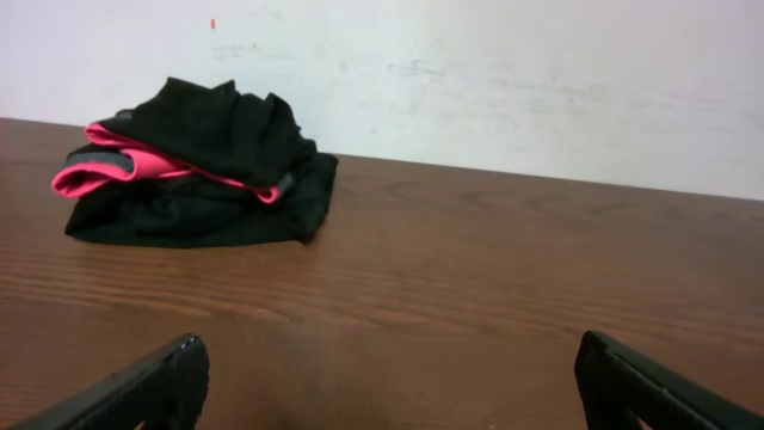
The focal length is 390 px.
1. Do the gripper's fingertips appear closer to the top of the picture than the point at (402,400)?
yes
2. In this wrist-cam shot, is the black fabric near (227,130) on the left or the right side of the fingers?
left
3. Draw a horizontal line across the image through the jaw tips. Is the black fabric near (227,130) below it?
no
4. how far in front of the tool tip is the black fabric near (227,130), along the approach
297mm
